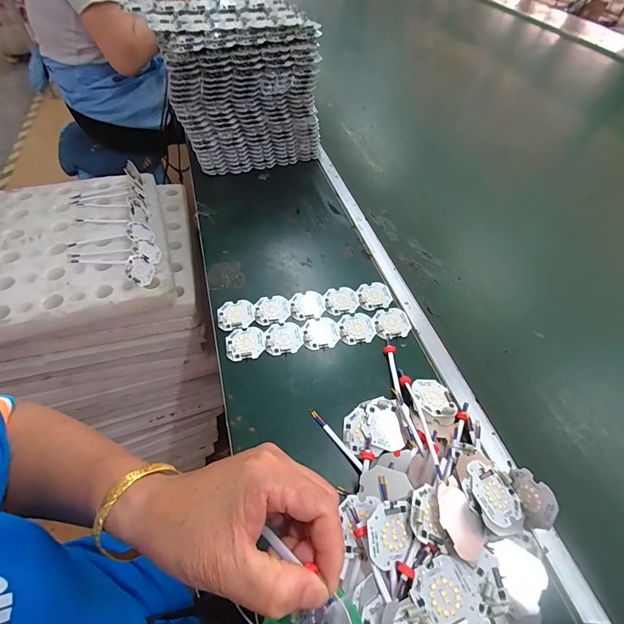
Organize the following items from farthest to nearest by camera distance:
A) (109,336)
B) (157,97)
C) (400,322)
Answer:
(157,97) → (109,336) → (400,322)

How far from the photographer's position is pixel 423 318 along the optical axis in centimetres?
47.3

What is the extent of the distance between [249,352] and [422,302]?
25.1 centimetres

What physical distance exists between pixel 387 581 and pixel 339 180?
617mm

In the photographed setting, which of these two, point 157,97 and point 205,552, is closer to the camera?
point 205,552

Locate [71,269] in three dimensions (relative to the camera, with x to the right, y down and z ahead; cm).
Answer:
(-38.9, -6.9, 56.8)

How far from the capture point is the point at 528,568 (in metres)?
0.29

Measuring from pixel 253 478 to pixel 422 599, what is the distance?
19.7 centimetres

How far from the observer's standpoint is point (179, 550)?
0.18 metres

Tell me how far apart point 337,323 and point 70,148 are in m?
1.34

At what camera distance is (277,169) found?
69.9cm

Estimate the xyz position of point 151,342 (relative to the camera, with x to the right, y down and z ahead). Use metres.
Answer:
(-0.286, 0.054, 0.628)

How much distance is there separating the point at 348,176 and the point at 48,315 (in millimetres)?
606

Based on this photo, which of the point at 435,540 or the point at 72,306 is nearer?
the point at 435,540

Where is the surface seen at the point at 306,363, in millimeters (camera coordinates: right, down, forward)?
(-7, 62, 427)

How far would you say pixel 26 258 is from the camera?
579mm

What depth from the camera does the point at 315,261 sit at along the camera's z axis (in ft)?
1.76

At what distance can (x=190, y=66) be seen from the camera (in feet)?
1.70

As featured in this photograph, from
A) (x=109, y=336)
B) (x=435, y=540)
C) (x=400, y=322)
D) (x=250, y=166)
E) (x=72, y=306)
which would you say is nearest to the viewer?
(x=435, y=540)

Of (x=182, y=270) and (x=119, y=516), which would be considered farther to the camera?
(x=182, y=270)

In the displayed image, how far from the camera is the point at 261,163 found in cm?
68.6

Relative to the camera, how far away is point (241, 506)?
7.23 inches

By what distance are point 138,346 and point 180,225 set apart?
254 millimetres
